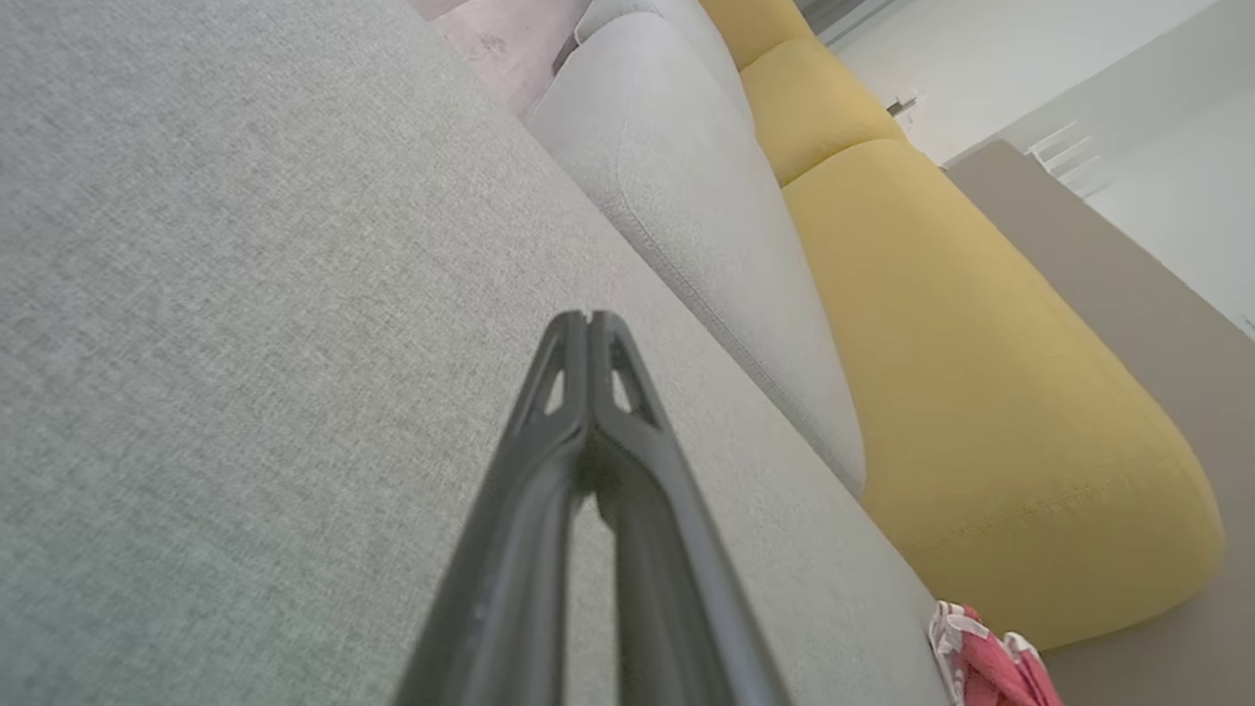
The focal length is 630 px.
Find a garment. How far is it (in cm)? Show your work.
Location: (991, 674)
Edge pixels: (950, 682), (1032, 648)
Size in the image = √((1032 − 950)² + (682 − 648)²) = 89 px
Physical size ≈ 6.6 cm
Distance from the camera = focal length × physical size / size in the image = 630 × 6.6 / 89 = 46.7 cm
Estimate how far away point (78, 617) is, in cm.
11.0
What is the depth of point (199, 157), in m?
0.177
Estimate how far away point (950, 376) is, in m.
0.889
